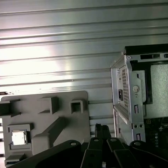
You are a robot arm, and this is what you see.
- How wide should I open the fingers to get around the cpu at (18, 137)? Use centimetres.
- about 3.4 centimetres
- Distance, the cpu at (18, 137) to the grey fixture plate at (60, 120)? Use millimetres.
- about 118 millimetres
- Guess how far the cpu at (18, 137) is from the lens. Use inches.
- about 13.1 inches
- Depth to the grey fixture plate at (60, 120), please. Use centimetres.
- about 31.5 centimetres
